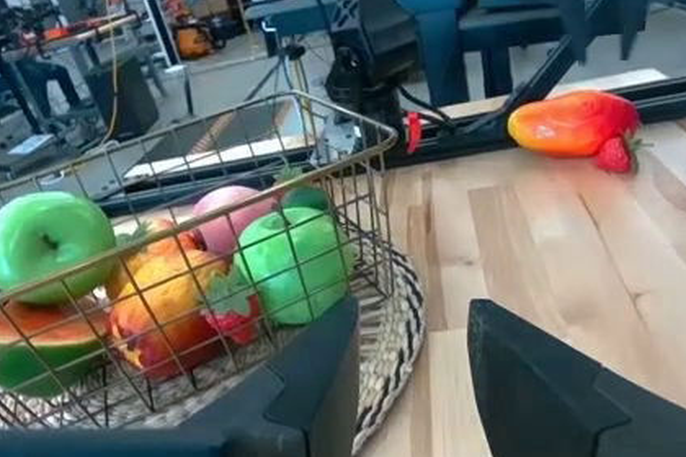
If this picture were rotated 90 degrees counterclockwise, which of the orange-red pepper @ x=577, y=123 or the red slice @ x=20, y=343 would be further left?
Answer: The orange-red pepper
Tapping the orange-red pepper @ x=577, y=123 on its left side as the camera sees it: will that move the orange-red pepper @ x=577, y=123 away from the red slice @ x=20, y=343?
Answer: Yes
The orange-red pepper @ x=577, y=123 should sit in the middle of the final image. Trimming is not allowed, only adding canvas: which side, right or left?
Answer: Right
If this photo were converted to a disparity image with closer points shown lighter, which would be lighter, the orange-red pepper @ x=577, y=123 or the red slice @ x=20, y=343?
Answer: The red slice
